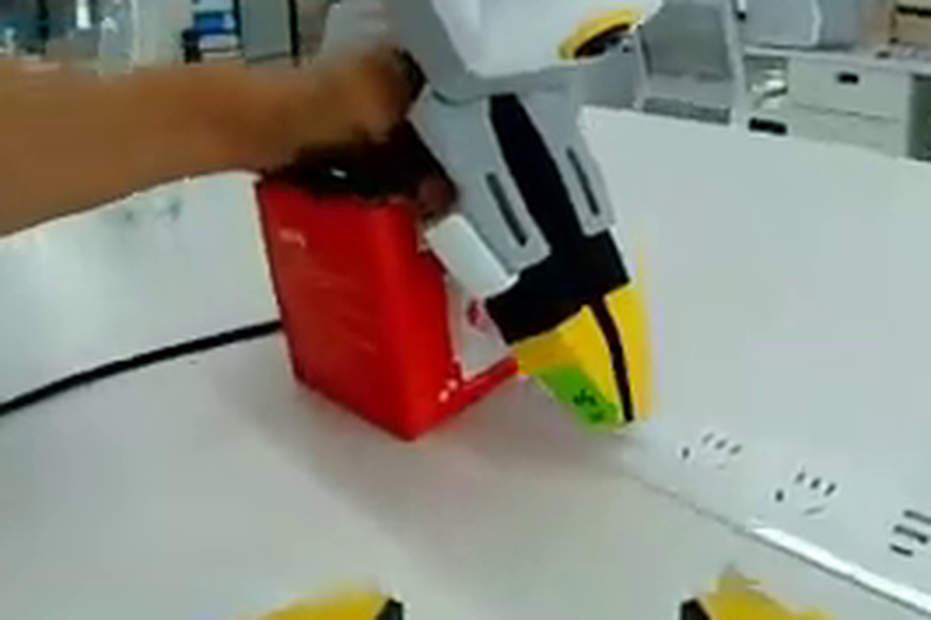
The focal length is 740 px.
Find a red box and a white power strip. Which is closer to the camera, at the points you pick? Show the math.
Red box: at (379, 334), depth ≈ 27.4 cm
White power strip: at (918, 541), depth ≈ 21.3 cm
Comparison: 21.3 < 27.4
Answer: white power strip
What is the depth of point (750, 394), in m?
0.315
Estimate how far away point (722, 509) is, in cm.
24.2
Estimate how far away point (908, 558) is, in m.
0.206
